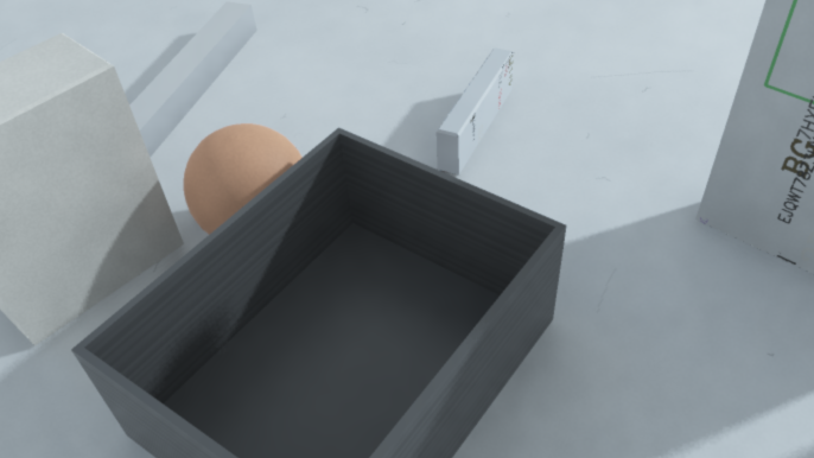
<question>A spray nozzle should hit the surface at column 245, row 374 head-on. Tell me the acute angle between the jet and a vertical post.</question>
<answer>~0°</answer>
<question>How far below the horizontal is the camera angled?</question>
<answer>~45°</answer>
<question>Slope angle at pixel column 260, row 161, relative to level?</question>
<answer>~36°</answer>
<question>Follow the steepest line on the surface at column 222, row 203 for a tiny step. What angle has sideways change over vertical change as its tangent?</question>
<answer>~27°</answer>
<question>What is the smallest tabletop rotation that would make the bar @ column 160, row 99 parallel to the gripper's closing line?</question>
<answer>~73°</answer>
